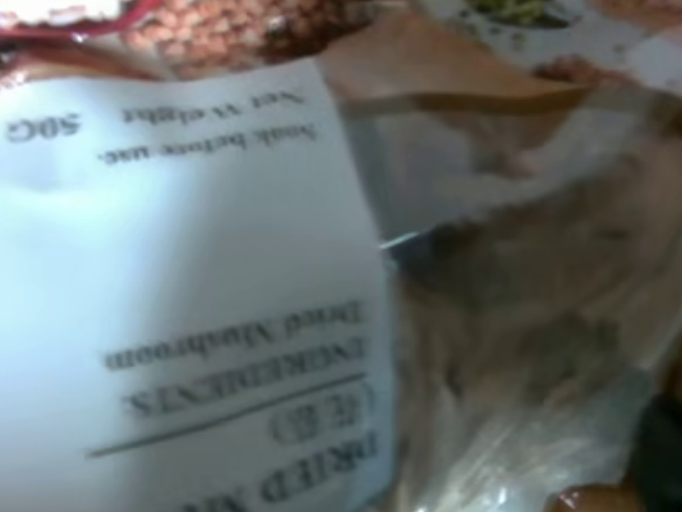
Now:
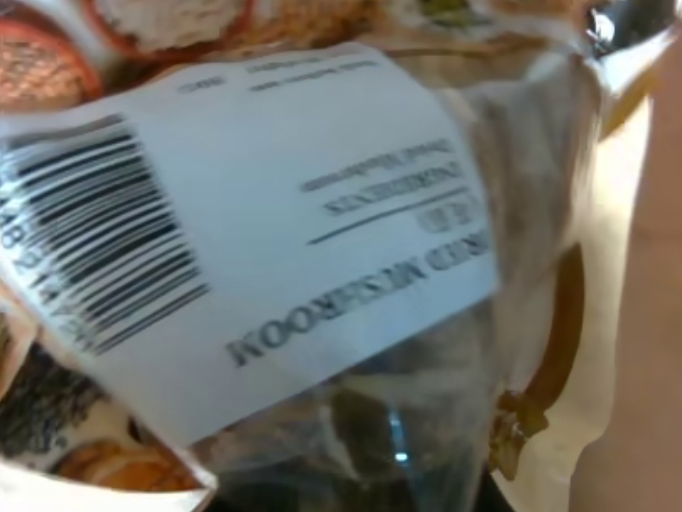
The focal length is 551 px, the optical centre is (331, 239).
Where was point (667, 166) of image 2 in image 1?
out of view
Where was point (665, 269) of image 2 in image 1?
out of view
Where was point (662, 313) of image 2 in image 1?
out of view
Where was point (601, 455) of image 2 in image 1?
out of view
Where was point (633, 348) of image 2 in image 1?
out of view
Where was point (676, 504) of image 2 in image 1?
out of view
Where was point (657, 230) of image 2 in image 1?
out of view
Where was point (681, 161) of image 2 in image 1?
out of view
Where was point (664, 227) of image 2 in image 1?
out of view
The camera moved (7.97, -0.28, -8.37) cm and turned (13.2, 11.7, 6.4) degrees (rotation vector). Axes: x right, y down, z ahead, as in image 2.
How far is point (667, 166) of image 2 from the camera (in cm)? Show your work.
Same point in image 1: out of view, so can't triangulate
Depth ~ 22.4 cm
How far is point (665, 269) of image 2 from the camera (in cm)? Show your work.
Same point in image 1: out of view, so can't triangulate
Depth ~ 22.3 cm
